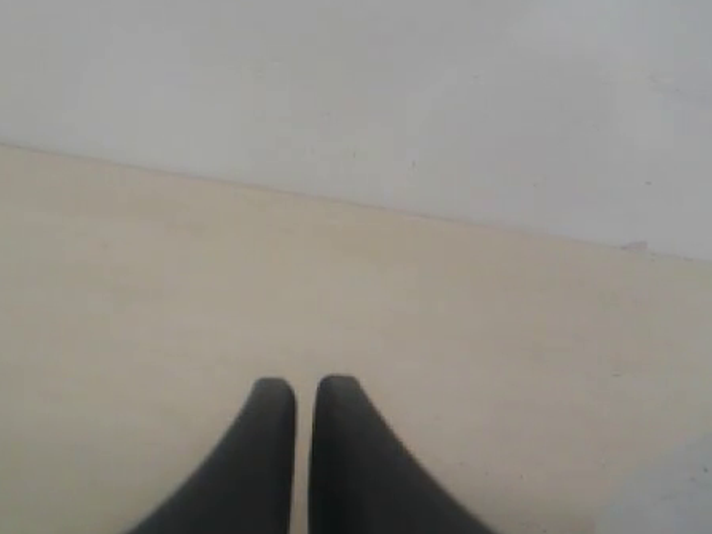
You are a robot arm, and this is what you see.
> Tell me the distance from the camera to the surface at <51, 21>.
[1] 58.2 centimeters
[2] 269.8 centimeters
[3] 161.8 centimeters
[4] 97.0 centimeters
1
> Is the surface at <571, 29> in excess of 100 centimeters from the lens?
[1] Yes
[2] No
2
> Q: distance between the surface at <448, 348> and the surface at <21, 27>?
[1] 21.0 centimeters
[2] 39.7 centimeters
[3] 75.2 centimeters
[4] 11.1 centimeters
2
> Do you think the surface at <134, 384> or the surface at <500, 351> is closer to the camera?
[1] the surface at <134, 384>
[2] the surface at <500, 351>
1
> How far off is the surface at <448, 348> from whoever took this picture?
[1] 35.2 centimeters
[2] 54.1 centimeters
2
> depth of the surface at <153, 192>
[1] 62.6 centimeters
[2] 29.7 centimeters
1
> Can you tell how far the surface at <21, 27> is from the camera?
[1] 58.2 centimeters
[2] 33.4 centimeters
1
